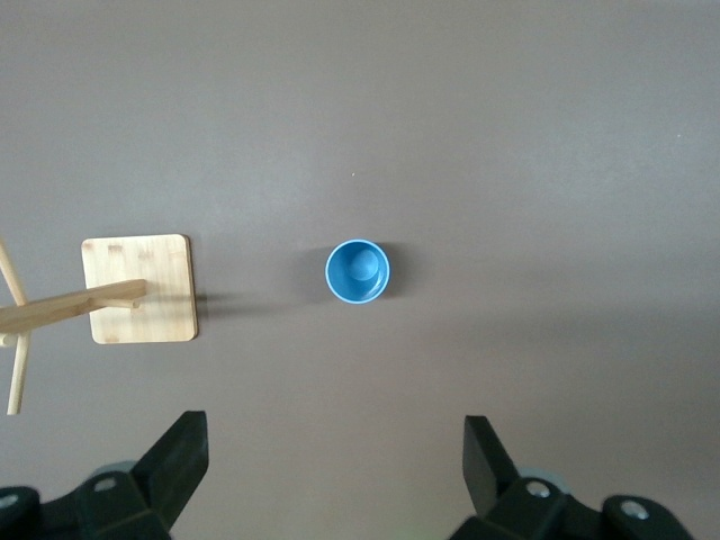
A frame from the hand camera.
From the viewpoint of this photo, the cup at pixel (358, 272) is 0.63 m away.
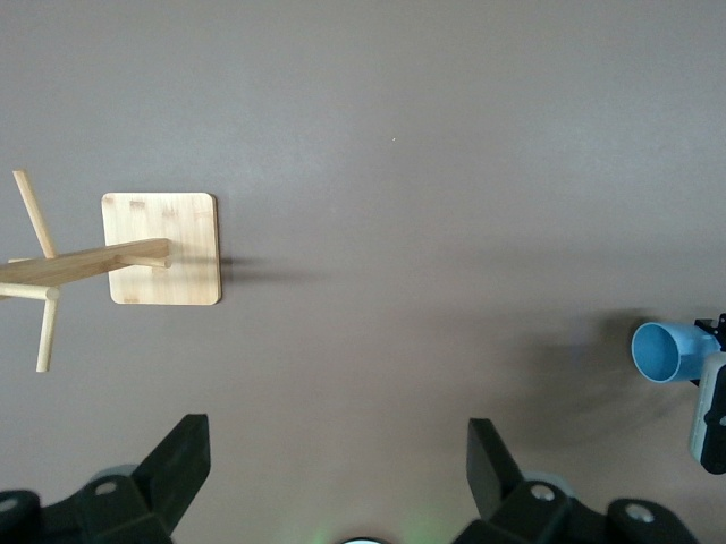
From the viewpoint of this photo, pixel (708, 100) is 0.57 m away.
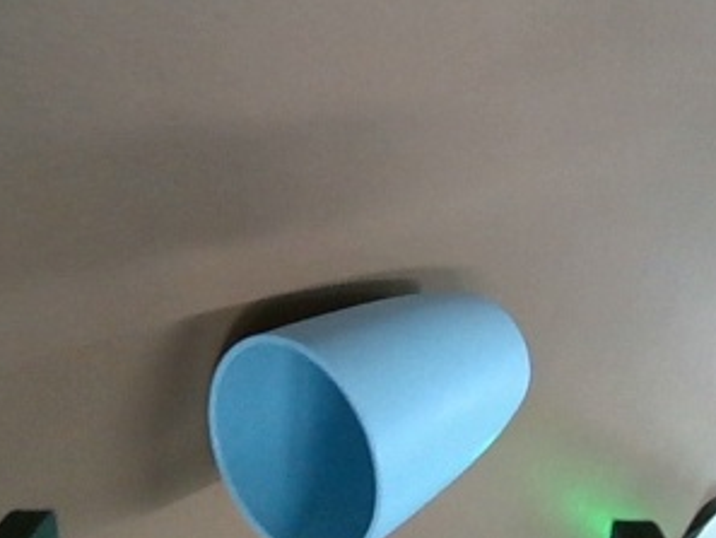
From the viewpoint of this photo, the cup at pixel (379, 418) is 0.28 m away.
